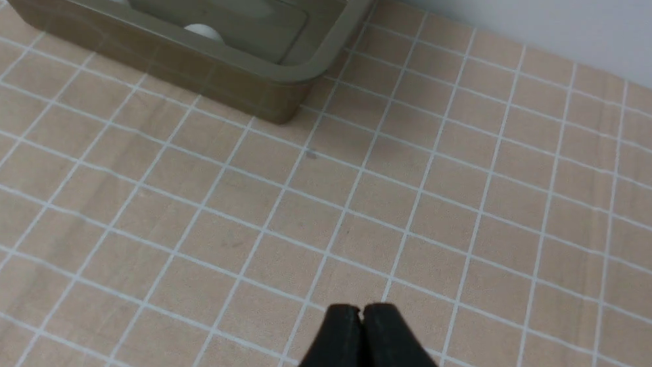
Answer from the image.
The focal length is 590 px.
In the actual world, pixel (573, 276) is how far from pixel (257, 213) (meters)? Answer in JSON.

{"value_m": 0.232}

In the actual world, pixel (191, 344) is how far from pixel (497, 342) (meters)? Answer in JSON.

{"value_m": 0.198}

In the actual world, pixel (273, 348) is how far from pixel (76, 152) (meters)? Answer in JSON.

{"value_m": 0.206}

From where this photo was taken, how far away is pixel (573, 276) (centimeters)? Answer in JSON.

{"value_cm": 42.5}

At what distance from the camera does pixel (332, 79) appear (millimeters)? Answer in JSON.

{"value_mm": 508}

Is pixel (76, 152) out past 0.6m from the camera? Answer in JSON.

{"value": false}

